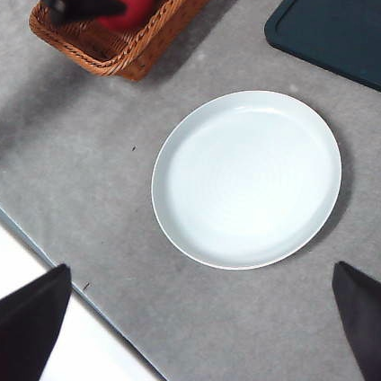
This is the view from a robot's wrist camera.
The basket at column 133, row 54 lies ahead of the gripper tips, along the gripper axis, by 34.9 centimetres.
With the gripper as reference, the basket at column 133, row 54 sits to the left.
